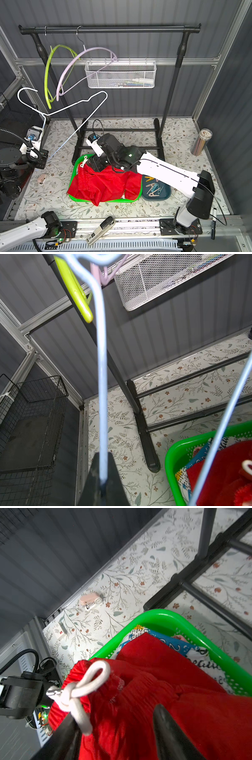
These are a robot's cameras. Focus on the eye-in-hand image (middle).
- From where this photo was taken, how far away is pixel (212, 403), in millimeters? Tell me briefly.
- From the lens, pixel (212, 403) is about 557 mm away.
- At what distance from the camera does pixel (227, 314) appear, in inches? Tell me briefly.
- The z-distance from the camera to pixel (227, 314) is 27.6 in.
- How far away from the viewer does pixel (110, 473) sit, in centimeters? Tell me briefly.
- The distance from the camera to pixel (110, 473) is 7.4 cm.
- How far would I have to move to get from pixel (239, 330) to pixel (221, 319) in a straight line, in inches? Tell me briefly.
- Taking depth into account, pixel (239, 330) and pixel (221, 319) are 4.6 in apart.
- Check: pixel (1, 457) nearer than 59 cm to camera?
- yep
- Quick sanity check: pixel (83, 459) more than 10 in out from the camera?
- yep
